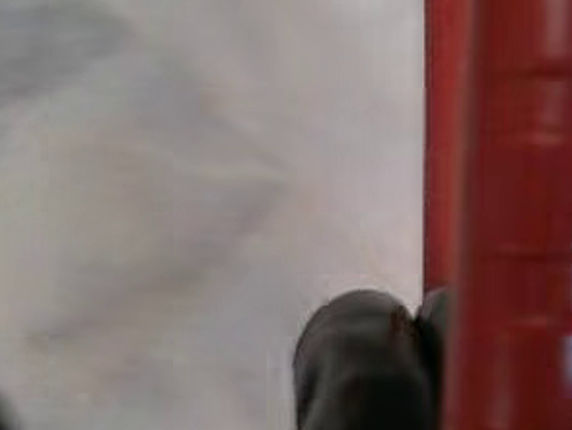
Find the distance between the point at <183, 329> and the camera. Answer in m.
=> 0.590 m
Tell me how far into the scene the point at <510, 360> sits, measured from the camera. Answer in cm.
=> 6.2 cm
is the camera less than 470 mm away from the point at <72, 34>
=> no
